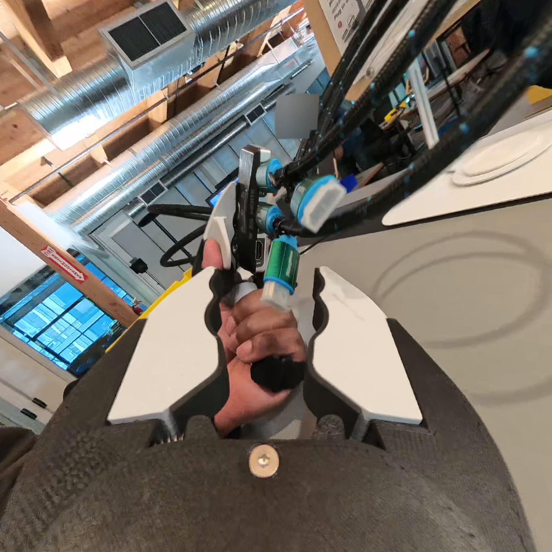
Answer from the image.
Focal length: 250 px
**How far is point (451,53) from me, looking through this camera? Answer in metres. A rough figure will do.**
4.4

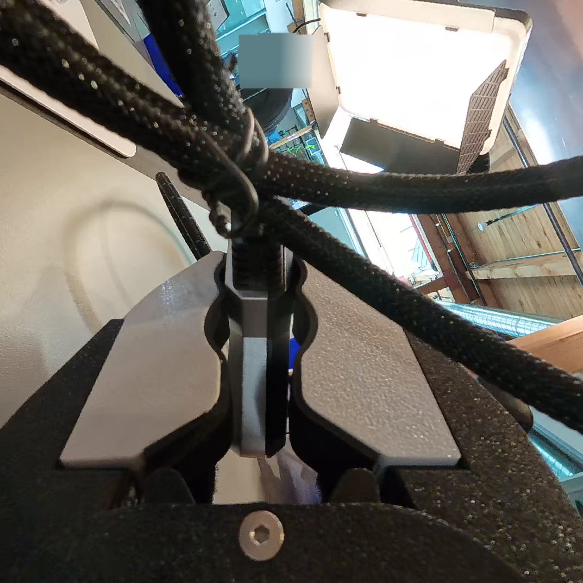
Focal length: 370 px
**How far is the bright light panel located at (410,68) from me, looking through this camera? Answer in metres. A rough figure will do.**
0.5

